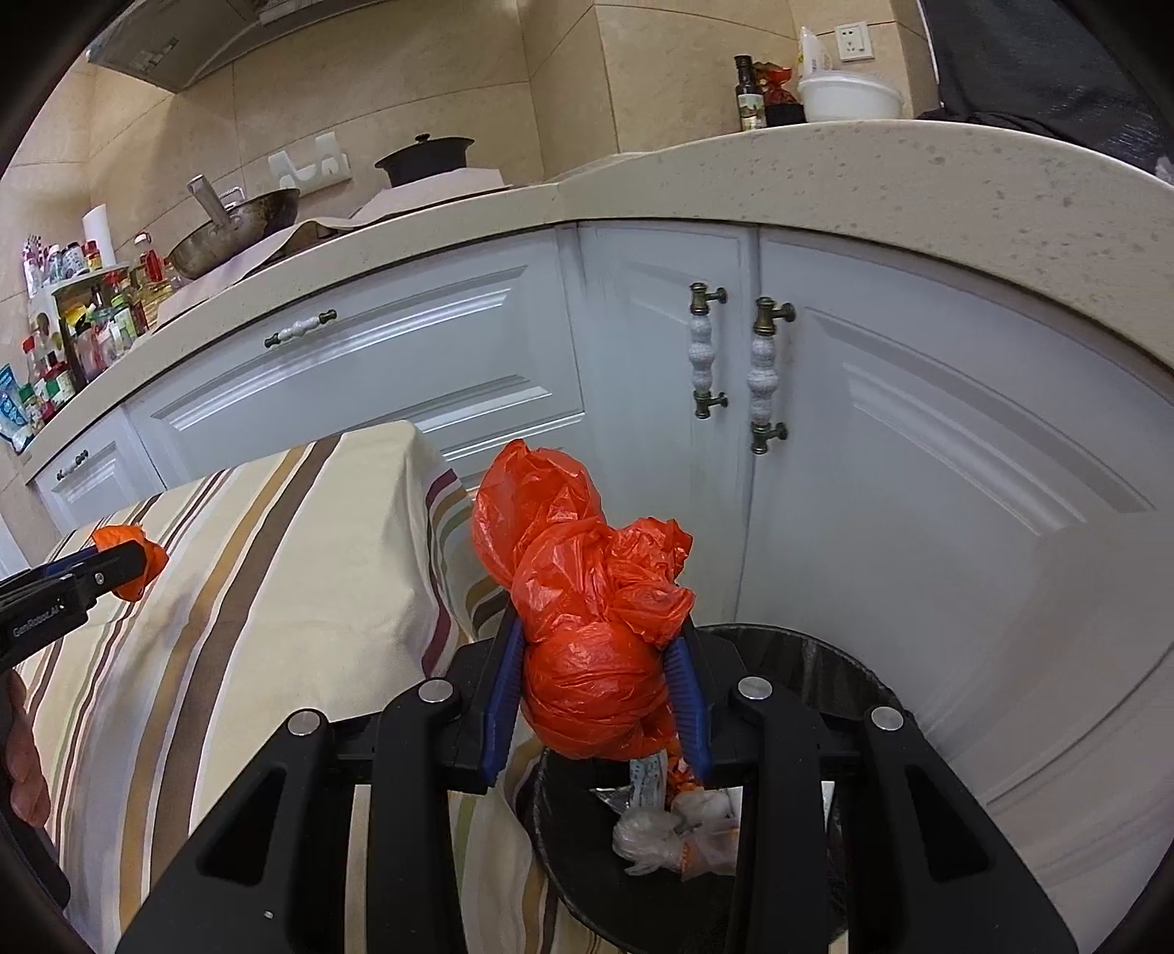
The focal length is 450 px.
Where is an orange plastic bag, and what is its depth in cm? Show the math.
Pixel: (596, 597)
Endpoints: (512, 599), (693, 599)
Span in the image = 693 - 512 = 181 px
True span: about 4.3 cm
Distance from the camera = focal length * true span / span in the image = 450 * 4.3 / 181 = 10.7 cm
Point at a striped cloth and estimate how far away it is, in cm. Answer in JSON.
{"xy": [323, 577], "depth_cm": 20.1}
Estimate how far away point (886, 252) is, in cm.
17.0
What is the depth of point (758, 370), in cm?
28.3
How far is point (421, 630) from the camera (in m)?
0.200
